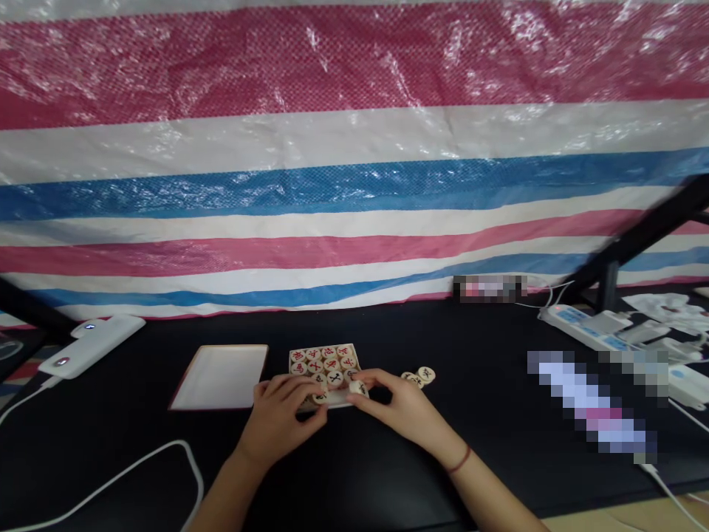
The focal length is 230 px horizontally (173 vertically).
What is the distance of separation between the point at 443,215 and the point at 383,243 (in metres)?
0.098

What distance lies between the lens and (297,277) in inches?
15.57

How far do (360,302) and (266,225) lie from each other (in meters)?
0.313

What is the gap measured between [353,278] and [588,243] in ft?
1.640

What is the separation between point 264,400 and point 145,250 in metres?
0.329

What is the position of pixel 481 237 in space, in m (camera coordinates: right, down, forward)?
(0.211, -0.065, 0.418)

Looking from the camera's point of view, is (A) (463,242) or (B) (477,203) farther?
(A) (463,242)

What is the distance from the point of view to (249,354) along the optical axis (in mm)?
397

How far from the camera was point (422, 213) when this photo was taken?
334 millimetres

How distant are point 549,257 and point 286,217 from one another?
0.581 m

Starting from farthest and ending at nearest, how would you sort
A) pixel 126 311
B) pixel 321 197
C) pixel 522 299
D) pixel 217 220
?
pixel 522 299, pixel 126 311, pixel 217 220, pixel 321 197

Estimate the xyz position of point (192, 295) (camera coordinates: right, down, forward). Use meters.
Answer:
(-0.299, 0.072, 0.400)

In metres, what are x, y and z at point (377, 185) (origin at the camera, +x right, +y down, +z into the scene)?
(0.025, -0.121, 0.270)

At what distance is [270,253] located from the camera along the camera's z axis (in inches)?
14.33

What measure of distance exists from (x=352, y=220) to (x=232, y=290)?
25.8 cm

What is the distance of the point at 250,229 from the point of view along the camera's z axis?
12.81 inches

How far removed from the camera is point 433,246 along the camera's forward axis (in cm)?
40.5

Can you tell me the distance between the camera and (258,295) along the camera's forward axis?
0.410m

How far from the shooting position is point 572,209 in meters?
0.429

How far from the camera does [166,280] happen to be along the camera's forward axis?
1.142 ft

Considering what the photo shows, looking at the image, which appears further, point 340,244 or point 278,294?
point 278,294

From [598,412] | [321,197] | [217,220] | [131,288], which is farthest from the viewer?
[598,412]

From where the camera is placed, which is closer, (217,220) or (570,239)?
(217,220)
